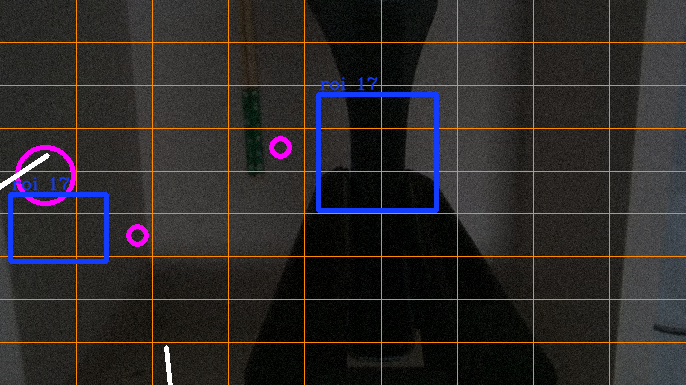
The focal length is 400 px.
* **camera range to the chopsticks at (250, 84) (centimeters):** 33.3
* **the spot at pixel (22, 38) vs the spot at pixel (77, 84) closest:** spot at pixel (22, 38)
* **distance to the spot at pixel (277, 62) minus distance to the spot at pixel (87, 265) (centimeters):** 5.5
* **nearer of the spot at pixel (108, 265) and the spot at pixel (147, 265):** spot at pixel (108, 265)
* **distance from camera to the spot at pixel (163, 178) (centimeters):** 34.8
